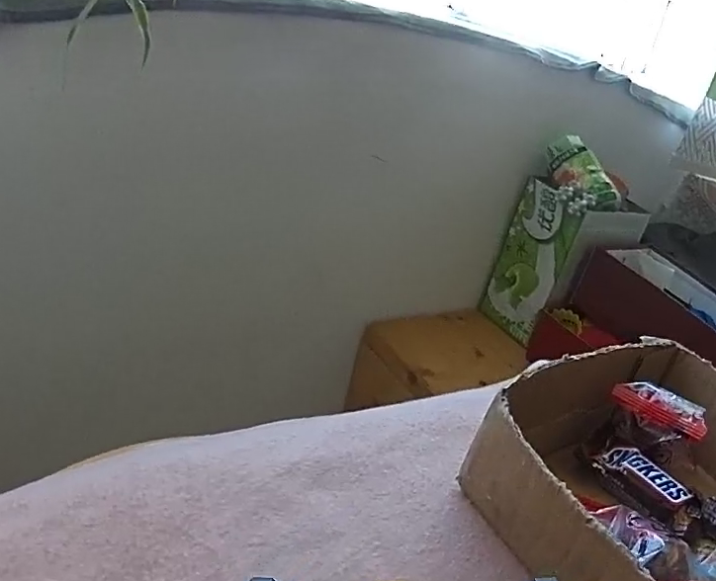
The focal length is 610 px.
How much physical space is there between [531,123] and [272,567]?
0.748 meters

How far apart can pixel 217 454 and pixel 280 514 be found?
0.146 feet

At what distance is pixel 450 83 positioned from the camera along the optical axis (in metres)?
0.722

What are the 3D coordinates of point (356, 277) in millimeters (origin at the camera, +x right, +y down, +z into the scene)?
(-2, -18, 813)

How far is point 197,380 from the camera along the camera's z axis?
2.474 ft

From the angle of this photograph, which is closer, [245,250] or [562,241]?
[245,250]

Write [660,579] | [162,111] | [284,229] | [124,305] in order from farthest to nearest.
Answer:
[284,229] > [124,305] > [162,111] > [660,579]

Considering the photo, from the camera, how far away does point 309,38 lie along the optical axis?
1.973 ft

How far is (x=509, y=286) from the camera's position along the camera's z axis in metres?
0.926

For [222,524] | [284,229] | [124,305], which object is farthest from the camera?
[284,229]

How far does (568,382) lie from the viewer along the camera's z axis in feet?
0.954

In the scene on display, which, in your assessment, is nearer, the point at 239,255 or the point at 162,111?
the point at 162,111

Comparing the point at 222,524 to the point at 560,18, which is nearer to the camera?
the point at 222,524

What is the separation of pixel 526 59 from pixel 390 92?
209mm

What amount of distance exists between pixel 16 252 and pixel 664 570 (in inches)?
23.43

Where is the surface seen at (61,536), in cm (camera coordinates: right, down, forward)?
(-12.4, 9.3, 21.3)

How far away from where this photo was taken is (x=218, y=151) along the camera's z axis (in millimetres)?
618

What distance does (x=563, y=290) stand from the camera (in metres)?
0.870

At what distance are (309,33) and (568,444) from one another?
1.595 feet

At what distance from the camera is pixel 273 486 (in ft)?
0.844

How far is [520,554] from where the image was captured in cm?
24.3

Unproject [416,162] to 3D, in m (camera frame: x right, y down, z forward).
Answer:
(0.072, -0.165, 0.763)

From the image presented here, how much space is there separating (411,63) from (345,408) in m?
0.523
